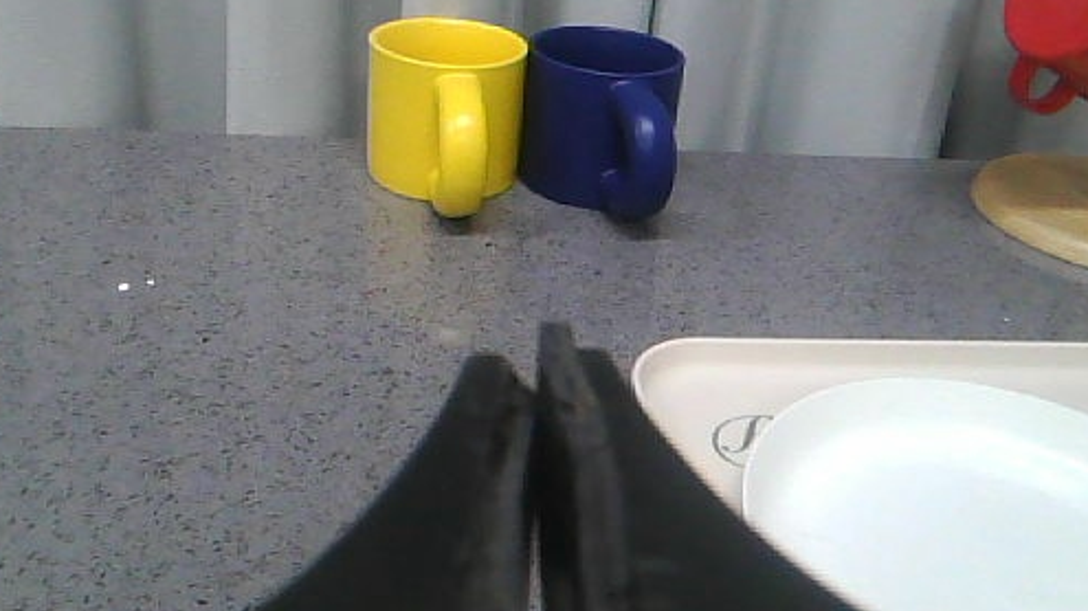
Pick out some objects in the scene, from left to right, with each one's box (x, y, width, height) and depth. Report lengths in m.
1. yellow mug: [367, 18, 161, 200]; 0.555 m
2. dark blue mug: [519, 26, 165, 194]; 0.578 m

